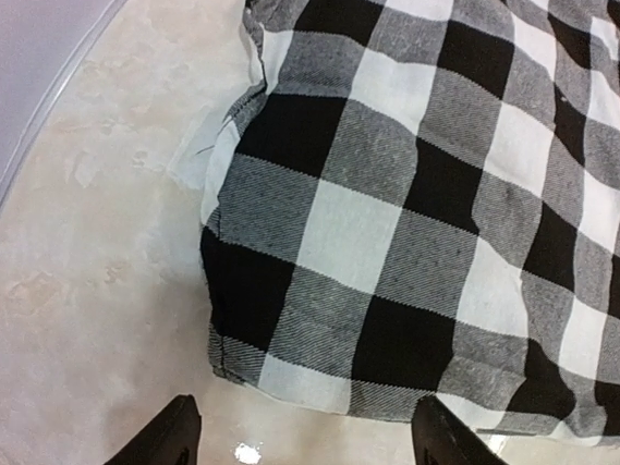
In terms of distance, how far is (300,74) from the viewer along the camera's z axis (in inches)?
6.63

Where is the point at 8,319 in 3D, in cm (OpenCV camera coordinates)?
(-16.5, 4.9, 15.3)

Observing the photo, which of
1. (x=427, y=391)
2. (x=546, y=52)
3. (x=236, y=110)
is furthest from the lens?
(x=546, y=52)

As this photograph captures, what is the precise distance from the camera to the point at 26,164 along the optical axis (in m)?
0.16

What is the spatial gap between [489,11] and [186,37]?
181mm

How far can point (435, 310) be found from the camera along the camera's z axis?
0.15 m

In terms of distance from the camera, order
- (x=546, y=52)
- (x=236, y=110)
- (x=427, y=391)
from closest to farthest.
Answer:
(x=427, y=391) < (x=236, y=110) < (x=546, y=52)

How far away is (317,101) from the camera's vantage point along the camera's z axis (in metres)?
0.16

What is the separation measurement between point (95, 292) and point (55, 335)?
0.116 ft

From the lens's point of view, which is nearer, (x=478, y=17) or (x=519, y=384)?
(x=519, y=384)

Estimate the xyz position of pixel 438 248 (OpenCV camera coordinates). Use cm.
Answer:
(5.7, 0.7, 15.8)

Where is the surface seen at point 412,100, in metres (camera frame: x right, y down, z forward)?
(0.050, -0.064, 0.169)

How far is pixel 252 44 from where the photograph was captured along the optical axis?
0.18m

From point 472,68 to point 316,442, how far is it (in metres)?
0.21

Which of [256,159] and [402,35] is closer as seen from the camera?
[256,159]

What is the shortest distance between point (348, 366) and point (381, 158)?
90 mm

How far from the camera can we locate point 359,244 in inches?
6.04

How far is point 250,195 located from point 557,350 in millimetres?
183

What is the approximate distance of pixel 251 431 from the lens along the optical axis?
157 mm

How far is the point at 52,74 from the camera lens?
172 mm

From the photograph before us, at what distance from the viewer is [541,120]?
0.569 feet

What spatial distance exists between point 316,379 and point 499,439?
4.68 inches
